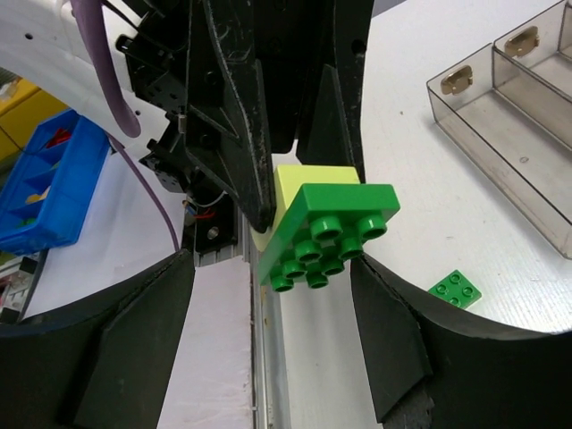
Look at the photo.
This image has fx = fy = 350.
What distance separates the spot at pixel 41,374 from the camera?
It's about 5.8 centimetres away.
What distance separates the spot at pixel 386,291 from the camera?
It's about 10.0 centimetres away.
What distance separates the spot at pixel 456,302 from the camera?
It's about 32.6 centimetres away.
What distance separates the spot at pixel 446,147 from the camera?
It's about 42.3 centimetres away.
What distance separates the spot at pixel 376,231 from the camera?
It's about 11.1 centimetres away.
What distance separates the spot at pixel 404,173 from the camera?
It's about 43.2 centimetres away.
